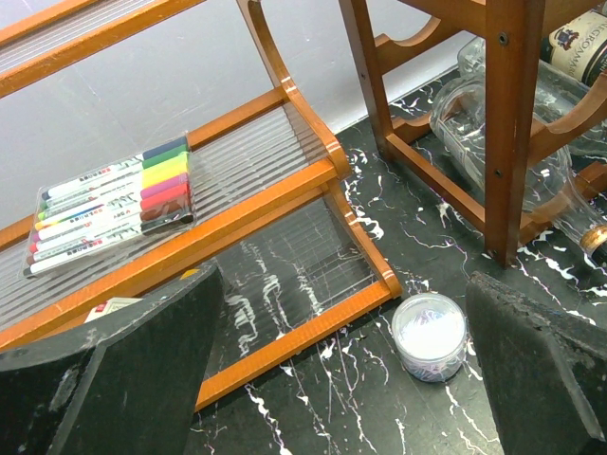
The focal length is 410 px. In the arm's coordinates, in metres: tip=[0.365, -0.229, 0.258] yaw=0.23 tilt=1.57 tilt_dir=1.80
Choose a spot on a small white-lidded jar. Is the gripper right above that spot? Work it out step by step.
Small white-lidded jar: pixel (431, 334)
Spot straight below the gripper: (413, 438)
Offset right in the picture ≈ 0.026 m
Offset up in the picture ≈ 0.064 m
Picture right, in the arm's axes = (cos(yaw), sin(yaw)) = (cos(0.23), sin(0.23)) = (0.974, 0.228)
Picture up, in the arm's axes = (-sin(yaw), cos(yaw)) = (-0.228, 0.974)
Move = offset right × picture right + offset up × picture up = 0.026 × (0.974, 0.228) + 0.064 × (-0.228, 0.974) = (0.011, 0.068) m
Goal = tip + move = (0.365, -0.229) + (0.011, 0.068) = (0.376, -0.161) m
Length of the move = √(0.011² + 0.068²) = 0.069 m
Lined up (within 0.02 m)? 0.069 ≥ 0.02, so no
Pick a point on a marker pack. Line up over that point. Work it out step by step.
Marker pack: pixel (109, 204)
Spot straight below the gripper: (413, 438)
Offset right in the picture ≈ -0.217 m
Offset up in the picture ≈ 0.151 m
Picture right, in the arm's axes = (cos(yaw), sin(yaw)) = (cos(0.23), sin(0.23)) = (0.974, 0.228)
Picture up, in the arm's axes = (-sin(yaw), cos(yaw)) = (-0.228, 0.974)
Move = offset right × picture right + offset up × picture up = -0.217 × (0.974, 0.228) + 0.151 × (-0.228, 0.974) = (-0.246, 0.098) m
Goal = tip + move = (0.365, -0.229) + (-0.246, 0.098) = (0.119, -0.131) m
Length of the move = √((-0.246)² + 0.098²) = 0.265 m
Lined up to begin with (within 0.02 m)? 0.265 ≥ 0.02, so no
